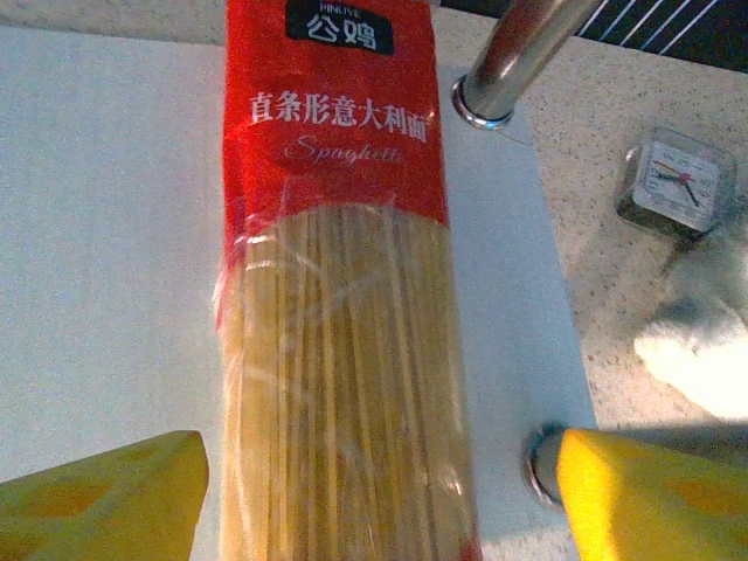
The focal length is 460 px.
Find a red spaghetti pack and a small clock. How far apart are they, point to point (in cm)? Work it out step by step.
Red spaghetti pack: at (339, 292), depth ≈ 13.6 cm
Small clock: at (676, 181), depth ≈ 28.5 cm
Offset across the image ≈ 21.1 cm
Depth offset = 28.5 − 13.6 = 14.9 cm
Straight-line distance = √(offset across the image² + depth offset²) = √(21.1² + 14.9²) = 25.8 cm
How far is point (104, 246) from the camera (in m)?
0.154
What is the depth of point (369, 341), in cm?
13.4
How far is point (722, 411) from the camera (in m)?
0.247
